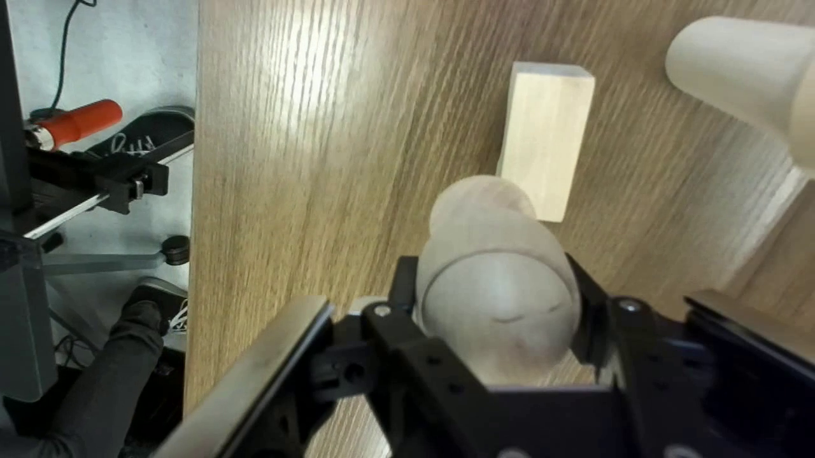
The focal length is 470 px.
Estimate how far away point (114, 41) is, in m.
0.933
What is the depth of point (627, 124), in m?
0.208
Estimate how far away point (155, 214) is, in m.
1.079
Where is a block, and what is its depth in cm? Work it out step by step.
Location: (550, 86)
Edge pixels: (504, 134), (580, 146)
Apparent size = √((580 − 504)² + (146 − 134)²) = 77 px
Real size ≈ 3.0 cm
Depth = focal length × real size / apparent size = 470 × 3.0 / 77 = 18.3 cm
